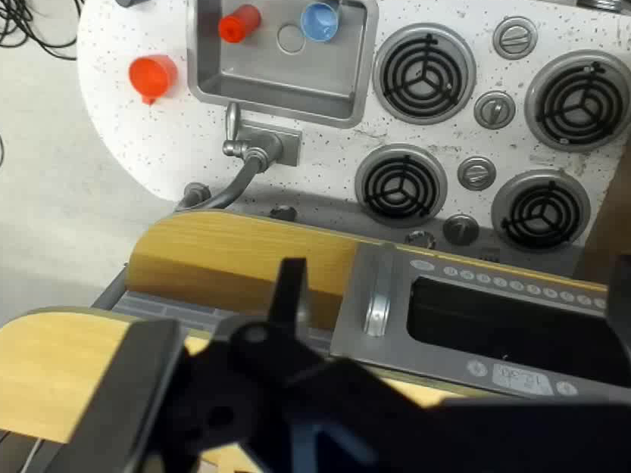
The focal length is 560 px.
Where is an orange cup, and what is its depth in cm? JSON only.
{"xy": [152, 71], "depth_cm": 71.4}
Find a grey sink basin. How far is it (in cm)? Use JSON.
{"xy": [267, 71], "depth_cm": 80.9}
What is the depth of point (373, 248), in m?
0.528
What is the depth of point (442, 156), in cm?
73.2
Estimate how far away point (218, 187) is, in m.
0.828
